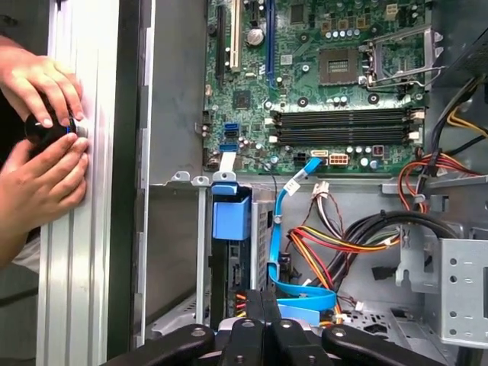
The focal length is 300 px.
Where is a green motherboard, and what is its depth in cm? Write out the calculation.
Pixel: (288, 99)
Edges: (206, 83), (423, 88)
Span in pixels = √((423 − 206)² + (88 − 83)²) = 217 px
Physical span ≈ 24.2 cm
Depth = focal length × physical span ÷ span in pixels = 300 × 24.2 ÷ 217 = 33.5 cm
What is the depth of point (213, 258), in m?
0.22
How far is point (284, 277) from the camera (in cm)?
32.0
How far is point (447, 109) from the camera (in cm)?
29.6
